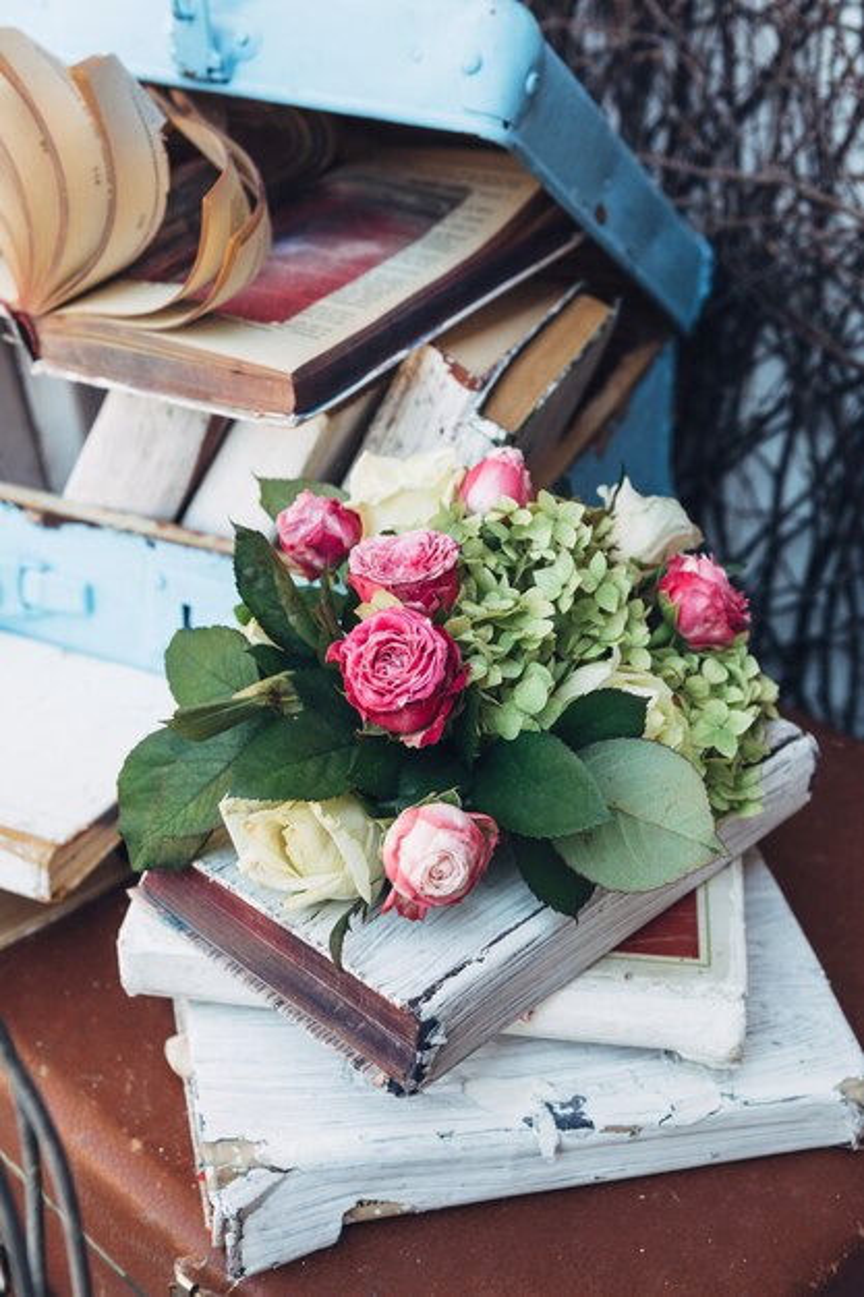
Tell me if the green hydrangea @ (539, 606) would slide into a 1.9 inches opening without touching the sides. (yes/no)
no
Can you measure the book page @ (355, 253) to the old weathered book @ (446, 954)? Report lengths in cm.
36.0 centimeters
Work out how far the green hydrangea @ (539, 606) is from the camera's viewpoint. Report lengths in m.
0.705 meters
